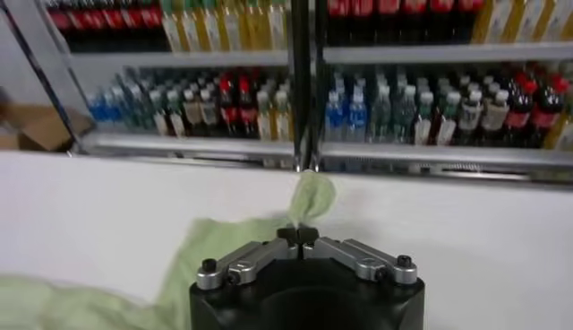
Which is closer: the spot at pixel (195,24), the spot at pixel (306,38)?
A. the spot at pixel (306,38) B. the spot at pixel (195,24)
A

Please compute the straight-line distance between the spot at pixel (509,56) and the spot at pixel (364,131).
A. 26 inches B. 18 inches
B

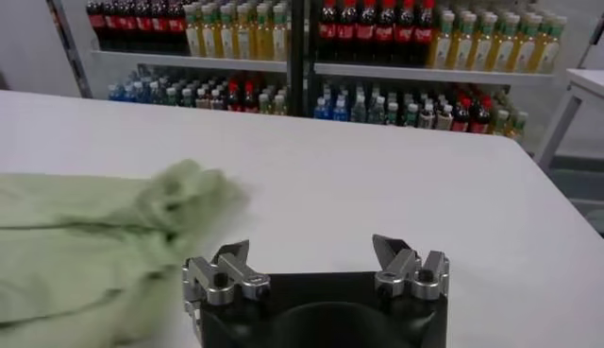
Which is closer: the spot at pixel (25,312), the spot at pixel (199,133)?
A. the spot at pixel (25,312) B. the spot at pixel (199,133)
A

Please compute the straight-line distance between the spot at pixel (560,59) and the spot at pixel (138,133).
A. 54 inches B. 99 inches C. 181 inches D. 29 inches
A

